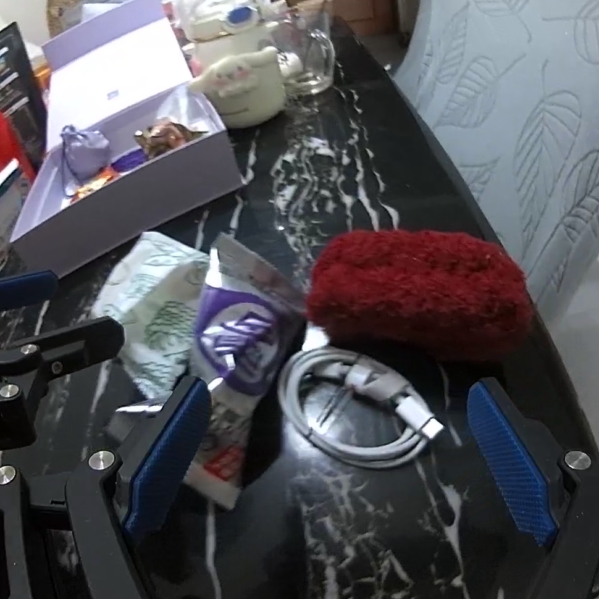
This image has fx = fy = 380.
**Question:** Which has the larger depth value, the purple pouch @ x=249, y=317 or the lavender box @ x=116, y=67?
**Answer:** lavender box

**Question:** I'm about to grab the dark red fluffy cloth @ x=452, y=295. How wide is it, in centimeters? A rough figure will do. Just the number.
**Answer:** 5

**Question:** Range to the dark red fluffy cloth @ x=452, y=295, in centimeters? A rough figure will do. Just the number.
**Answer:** 15

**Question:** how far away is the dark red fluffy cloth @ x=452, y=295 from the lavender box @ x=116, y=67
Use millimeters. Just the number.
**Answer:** 571

